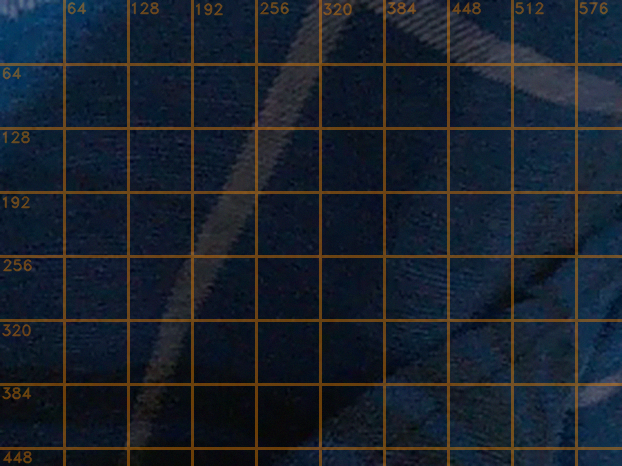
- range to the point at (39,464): 102 mm
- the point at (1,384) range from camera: 98 mm
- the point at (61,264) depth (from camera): 99 mm
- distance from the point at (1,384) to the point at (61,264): 16 mm
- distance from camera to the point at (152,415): 109 mm
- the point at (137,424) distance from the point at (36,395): 14 mm
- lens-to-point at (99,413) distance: 105 mm
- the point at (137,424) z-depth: 108 mm
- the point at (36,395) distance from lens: 100 mm
